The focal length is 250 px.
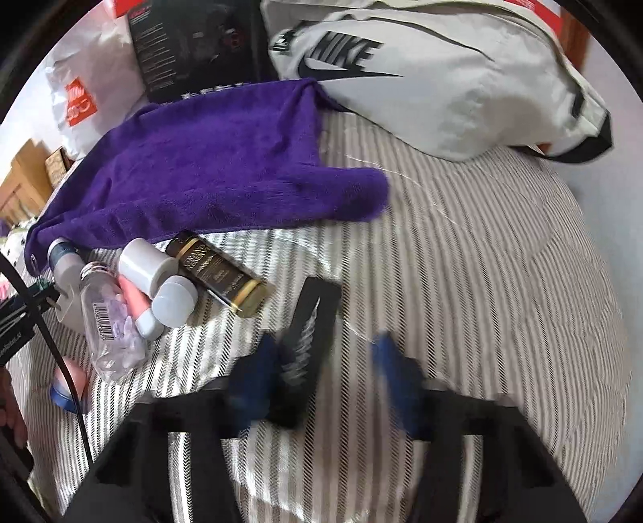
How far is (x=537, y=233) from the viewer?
6.54 inches

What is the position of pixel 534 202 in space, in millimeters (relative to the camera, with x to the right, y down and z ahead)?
(225, -76, 189)

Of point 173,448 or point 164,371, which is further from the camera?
point 164,371

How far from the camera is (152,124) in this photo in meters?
0.237

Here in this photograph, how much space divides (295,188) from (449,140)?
162 mm

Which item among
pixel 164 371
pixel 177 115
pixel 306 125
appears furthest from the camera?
pixel 177 115

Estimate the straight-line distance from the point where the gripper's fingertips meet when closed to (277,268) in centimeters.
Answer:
5.3

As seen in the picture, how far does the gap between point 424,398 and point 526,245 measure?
17.5 centimetres

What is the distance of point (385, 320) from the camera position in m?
0.131

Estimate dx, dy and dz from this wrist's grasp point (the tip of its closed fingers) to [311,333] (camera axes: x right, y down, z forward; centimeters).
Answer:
(-0.9, -0.6, -0.8)

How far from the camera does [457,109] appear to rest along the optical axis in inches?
6.01

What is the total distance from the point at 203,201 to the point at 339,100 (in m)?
0.202

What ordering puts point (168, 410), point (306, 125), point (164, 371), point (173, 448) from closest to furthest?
point (168, 410) < point (173, 448) < point (164, 371) < point (306, 125)

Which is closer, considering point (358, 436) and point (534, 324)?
point (358, 436)

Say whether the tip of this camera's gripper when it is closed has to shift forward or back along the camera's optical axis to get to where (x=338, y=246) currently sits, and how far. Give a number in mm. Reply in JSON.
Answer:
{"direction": "forward", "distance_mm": 25}

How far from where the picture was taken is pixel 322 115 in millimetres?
246

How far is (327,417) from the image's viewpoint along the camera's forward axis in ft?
0.348

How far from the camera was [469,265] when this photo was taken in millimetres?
148

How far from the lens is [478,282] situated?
0.467 ft

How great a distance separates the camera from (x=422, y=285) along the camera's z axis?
141 mm

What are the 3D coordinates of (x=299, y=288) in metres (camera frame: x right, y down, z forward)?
(-0.015, 0.009, 0.140)

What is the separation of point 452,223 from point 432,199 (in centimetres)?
2.7

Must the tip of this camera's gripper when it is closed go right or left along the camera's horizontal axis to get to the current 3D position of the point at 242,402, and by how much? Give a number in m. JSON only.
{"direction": "left", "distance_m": 0.029}

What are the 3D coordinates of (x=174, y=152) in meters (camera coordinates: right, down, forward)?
(-0.168, -0.133, 0.211)

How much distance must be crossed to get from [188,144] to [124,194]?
3.56 inches

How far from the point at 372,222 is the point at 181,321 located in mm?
135

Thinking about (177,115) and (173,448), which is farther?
(177,115)
